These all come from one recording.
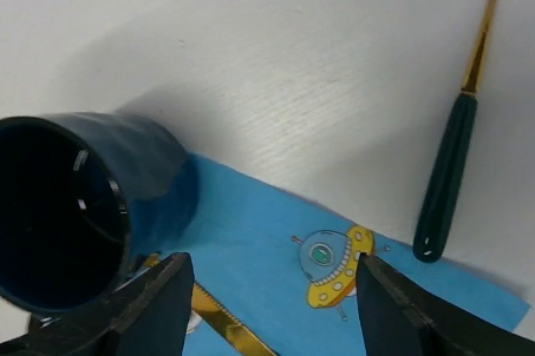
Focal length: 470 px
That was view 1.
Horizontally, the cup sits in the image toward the left.
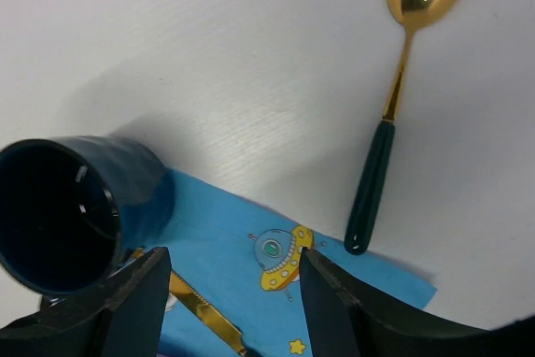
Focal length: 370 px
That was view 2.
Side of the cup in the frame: left.
